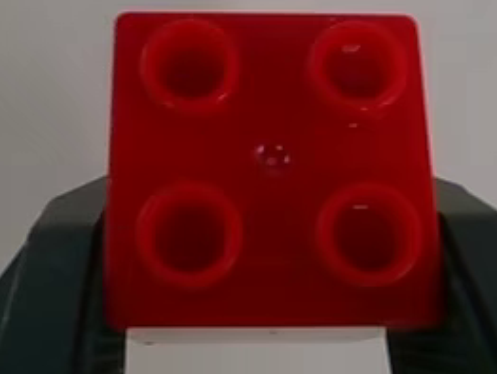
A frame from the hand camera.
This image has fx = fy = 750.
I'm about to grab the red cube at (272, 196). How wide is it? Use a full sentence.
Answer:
The span of the red cube at (272, 196) from edge to edge is 3.1 centimetres.
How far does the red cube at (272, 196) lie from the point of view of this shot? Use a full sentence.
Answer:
The z-distance from the camera to the red cube at (272, 196) is 7.2 centimetres.
